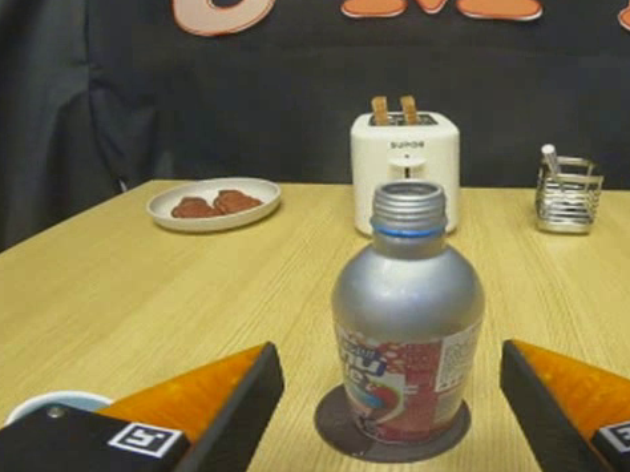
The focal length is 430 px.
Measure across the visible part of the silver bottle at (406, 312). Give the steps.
True size ≈ 6.8 cm
Endpoints: (332, 302), (480, 323)
Size in pixels = √((480 - 332)² + (323 - 302)²) = 149 px
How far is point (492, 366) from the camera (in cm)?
31.5
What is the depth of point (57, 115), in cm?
77.7
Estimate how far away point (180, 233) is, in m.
0.619
